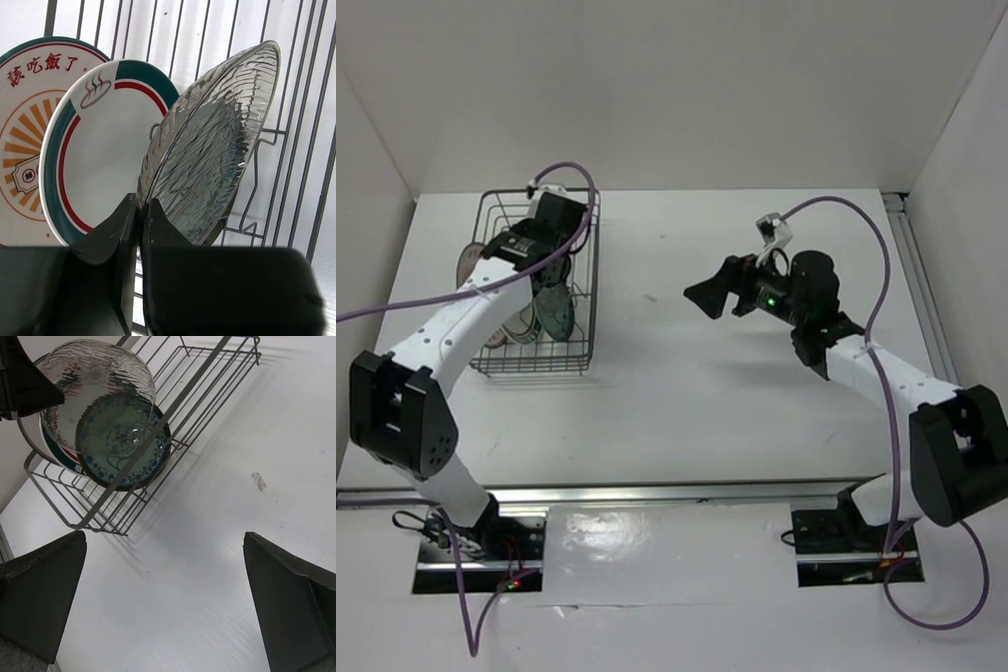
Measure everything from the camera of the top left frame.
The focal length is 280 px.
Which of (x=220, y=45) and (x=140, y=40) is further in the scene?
(x=140, y=40)

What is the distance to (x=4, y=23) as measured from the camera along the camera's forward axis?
0.398 meters

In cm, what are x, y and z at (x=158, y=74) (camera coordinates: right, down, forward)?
(-1.0, -8.6, 25.2)

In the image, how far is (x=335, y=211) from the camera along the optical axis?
0.950 ft

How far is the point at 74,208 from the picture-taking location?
0.701ft

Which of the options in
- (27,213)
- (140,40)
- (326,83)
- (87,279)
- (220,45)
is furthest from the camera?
(140,40)

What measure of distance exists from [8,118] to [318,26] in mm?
310

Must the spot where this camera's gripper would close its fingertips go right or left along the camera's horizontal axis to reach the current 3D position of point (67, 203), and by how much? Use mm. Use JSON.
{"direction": "left", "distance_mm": 63}

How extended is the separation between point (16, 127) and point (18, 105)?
1.8cm

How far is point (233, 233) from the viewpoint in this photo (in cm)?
31.7

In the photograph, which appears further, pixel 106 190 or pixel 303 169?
pixel 303 169

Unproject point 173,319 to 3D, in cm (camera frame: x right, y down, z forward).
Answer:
(0.1, 1.6, 2.9)

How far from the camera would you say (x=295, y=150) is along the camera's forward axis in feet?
0.979

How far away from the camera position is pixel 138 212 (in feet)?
0.415

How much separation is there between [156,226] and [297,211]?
0.818 feet

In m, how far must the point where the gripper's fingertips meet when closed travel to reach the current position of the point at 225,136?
0.079

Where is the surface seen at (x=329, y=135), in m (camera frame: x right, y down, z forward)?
(0.166, -0.033, 0.290)

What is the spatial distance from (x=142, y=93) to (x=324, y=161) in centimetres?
19.9

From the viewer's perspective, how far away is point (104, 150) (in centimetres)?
23.2

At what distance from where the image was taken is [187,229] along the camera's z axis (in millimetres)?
206

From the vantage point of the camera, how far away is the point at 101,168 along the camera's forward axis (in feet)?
0.765

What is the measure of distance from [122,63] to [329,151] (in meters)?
0.225

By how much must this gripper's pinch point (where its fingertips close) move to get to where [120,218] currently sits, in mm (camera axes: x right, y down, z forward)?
(-4, 2, -44)

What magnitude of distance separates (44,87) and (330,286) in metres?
0.339

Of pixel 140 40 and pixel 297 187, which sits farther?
pixel 140 40

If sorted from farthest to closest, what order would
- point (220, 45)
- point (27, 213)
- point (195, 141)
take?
point (220, 45), point (27, 213), point (195, 141)

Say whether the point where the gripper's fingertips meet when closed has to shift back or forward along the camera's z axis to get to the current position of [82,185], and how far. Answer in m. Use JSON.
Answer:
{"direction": "forward", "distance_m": 0.069}
